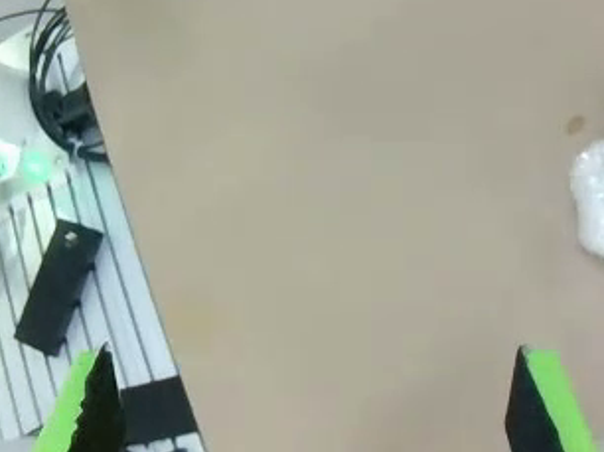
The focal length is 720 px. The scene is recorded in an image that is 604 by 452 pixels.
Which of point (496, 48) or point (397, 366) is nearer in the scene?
point (397, 366)

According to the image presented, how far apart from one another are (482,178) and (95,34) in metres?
0.411

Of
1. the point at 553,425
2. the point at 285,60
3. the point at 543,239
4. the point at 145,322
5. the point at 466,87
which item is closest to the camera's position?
the point at 553,425

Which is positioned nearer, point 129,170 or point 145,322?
point 129,170

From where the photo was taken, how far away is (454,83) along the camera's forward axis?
0.565 metres

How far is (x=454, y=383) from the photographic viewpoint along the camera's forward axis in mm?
495

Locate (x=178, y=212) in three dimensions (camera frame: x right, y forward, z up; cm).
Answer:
(-10.4, 59.9, 1.1)

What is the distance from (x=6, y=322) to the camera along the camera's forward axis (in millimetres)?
784

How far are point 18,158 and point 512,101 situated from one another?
0.584 metres

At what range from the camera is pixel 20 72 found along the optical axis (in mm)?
823

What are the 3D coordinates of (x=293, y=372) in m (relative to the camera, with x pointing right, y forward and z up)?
(-0.006, 0.530, -0.109)

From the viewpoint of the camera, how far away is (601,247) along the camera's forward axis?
17.84 inches

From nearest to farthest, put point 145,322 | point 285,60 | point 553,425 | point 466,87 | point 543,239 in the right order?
point 553,425 → point 543,239 → point 466,87 → point 285,60 → point 145,322

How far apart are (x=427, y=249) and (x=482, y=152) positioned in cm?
8.7

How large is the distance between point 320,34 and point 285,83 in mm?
56

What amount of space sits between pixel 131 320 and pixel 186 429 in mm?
139

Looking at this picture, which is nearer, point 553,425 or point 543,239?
point 553,425

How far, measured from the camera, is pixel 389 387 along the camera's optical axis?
50.7 centimetres

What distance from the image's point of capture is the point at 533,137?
1.748 ft

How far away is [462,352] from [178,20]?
404 millimetres

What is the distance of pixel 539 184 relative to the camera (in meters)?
0.521

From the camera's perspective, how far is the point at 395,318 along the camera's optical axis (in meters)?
0.522

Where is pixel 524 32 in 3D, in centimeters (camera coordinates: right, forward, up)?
(18.5, 56.0, 15.7)
